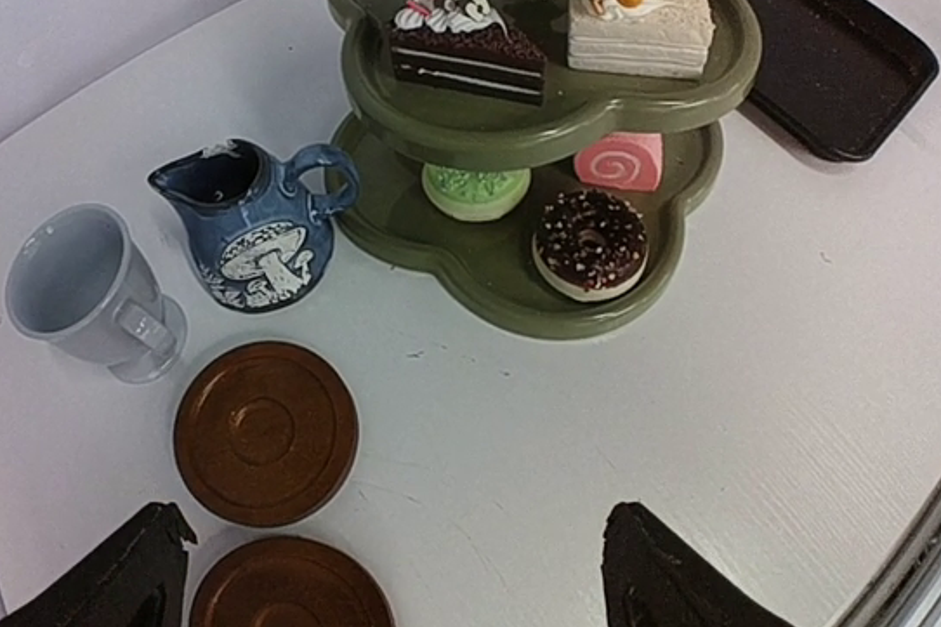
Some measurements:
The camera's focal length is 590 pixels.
Suppose the white cake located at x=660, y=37 gets flicked horizontally so it crosses the whole picture before leaving. Does it go right or left?
(1) right (2) left
(2) left
If every pixel's x were replaced by width minus x, which side would the white cake land on, left or right?
(1) right (2) left
(2) left
